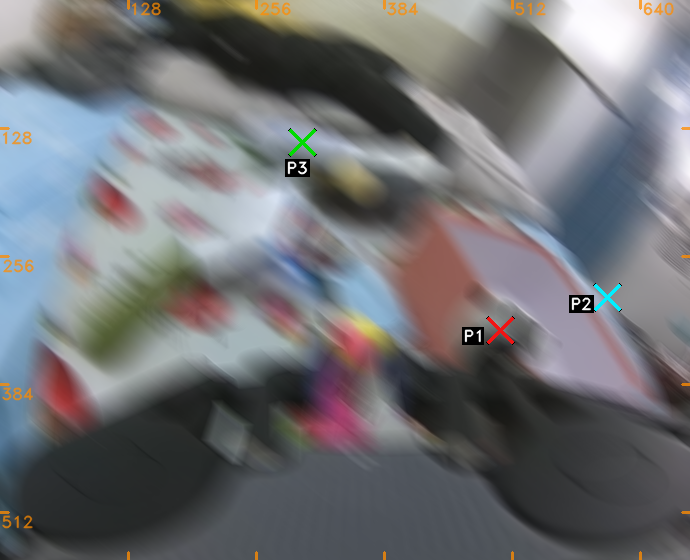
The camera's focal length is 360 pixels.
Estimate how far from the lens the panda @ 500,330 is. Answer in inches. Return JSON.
{"result_in": 8.3}
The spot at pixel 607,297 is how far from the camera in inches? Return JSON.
{"result_in": 81.7}
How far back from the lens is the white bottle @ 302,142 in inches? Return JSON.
{"result_in": 21.8}
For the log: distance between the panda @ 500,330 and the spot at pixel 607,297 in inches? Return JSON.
{"result_in": 102.0}
